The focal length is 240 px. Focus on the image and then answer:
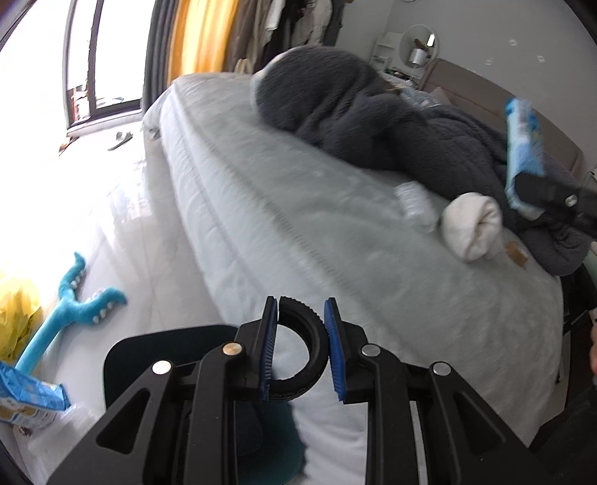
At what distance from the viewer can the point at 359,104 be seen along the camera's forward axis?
273mm

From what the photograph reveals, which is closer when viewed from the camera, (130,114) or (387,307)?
(387,307)

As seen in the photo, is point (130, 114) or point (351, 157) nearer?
point (351, 157)

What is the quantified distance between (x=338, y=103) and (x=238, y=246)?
0.804 ft

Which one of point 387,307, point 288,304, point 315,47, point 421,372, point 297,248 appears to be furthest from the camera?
point 315,47

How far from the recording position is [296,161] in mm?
288

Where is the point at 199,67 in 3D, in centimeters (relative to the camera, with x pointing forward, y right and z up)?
(128.0, -72.5, 127.7)

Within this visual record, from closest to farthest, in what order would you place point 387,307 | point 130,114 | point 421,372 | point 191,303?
point 421,372 → point 387,307 → point 191,303 → point 130,114

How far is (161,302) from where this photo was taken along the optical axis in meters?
0.55

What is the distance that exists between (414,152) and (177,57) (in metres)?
1.72

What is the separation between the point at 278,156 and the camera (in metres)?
0.29

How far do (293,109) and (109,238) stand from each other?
2.448 feet

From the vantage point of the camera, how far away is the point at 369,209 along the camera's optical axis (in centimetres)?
23.4

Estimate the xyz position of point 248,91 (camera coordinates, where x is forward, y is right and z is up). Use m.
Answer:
(0.533, -0.133, 0.402)

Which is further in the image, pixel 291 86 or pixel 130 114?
pixel 130 114

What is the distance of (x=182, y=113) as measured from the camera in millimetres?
476

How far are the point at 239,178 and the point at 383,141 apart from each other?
21.4 cm

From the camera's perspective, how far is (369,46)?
1836 mm

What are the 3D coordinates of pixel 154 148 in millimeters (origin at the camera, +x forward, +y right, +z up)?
(1114, -829, 539)

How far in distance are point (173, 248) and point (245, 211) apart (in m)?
0.56

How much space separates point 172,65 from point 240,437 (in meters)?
1.95

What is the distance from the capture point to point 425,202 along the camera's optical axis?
22.5cm

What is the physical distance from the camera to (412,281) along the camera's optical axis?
175 mm
